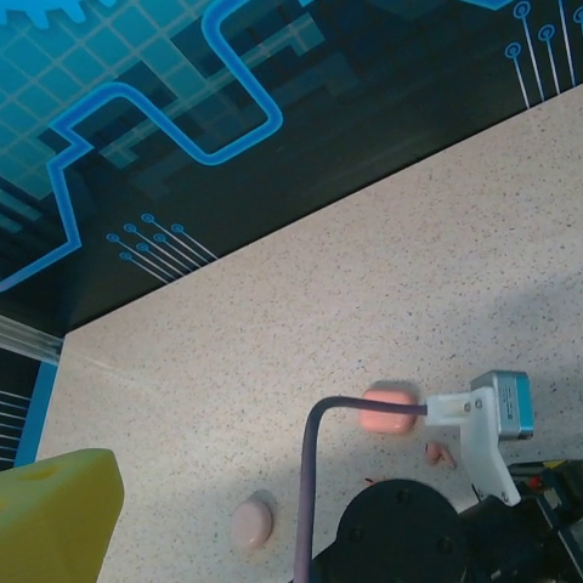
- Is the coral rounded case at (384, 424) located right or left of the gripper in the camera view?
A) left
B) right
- B
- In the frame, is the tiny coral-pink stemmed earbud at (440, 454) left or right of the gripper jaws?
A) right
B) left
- A
